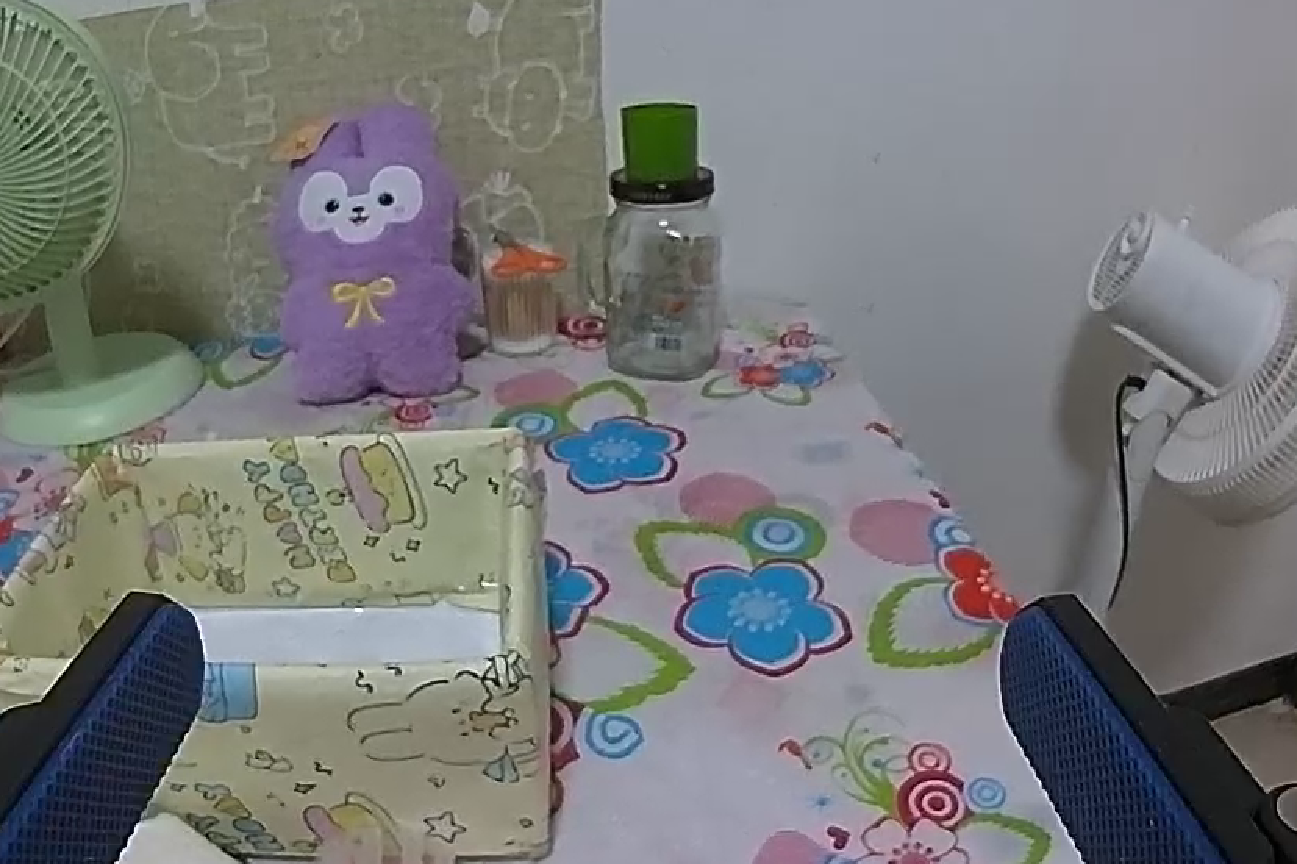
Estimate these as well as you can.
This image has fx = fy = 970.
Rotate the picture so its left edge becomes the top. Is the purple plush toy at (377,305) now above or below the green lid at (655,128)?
above

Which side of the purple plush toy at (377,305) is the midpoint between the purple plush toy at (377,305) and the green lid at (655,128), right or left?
right

